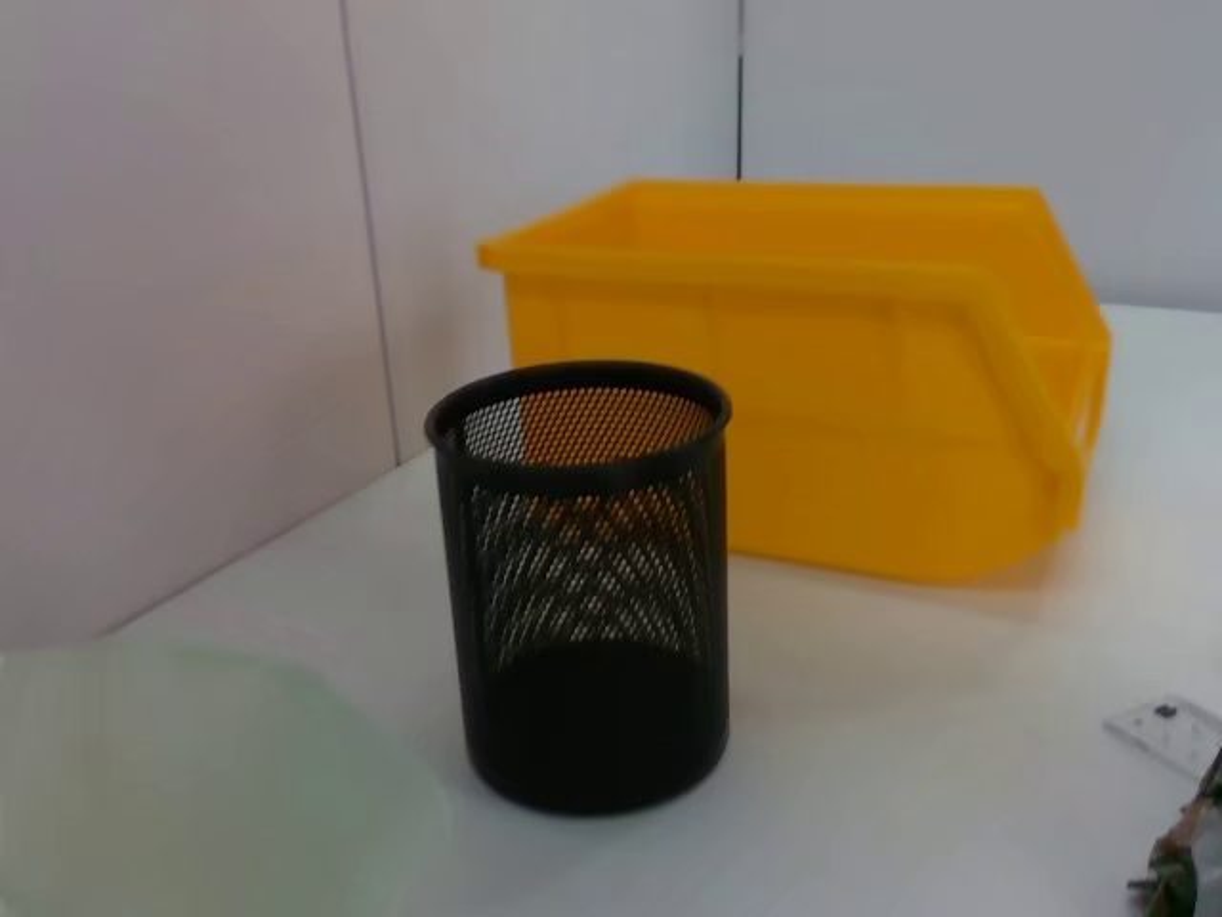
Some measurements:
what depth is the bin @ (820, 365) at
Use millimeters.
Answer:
396 mm, roughly.
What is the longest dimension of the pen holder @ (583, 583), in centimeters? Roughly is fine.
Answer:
13 cm, roughly.
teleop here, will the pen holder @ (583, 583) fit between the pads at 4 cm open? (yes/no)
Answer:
No
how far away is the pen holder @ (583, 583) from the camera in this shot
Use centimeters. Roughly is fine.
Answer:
The depth is 29 cm.
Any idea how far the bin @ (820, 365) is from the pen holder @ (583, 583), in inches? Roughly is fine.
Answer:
Straight line: 6 in.
